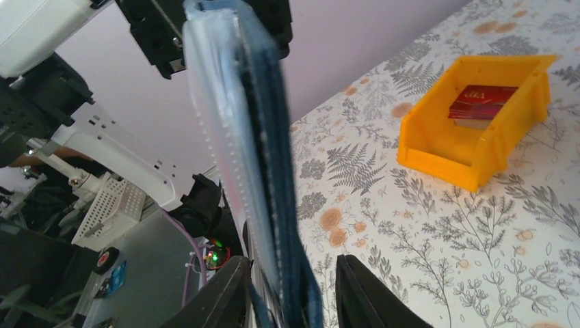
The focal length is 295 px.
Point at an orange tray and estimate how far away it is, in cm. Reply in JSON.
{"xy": [465, 147], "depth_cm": 41.9}
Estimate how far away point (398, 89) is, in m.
0.60
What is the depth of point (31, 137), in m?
0.38
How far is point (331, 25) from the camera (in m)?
0.68
